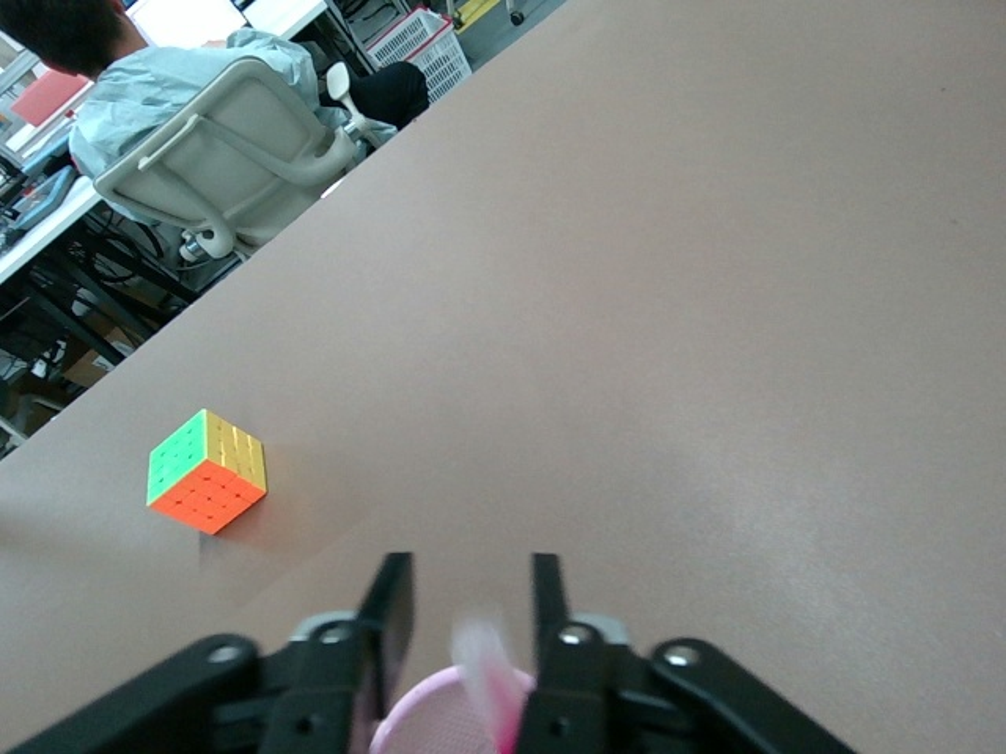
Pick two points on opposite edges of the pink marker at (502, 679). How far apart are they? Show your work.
True span ≈ 2.0 cm
Endpoints: (469, 695), (521, 670)
Span in the image = √((521 − 469)² + (695 − 670)²) = 58 px
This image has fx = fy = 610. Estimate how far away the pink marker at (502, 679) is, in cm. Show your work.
Distance from the camera = focal length × true span / span in the image = 610 × 2.0 / 58 = 21.0 cm
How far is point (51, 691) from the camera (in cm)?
47.6
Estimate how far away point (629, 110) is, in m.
0.505
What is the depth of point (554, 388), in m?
0.383
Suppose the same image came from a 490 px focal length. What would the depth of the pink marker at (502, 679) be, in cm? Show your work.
Distance from the camera = focal length × true span / span in the image = 490 × 2.0 / 58 = 16.9 cm
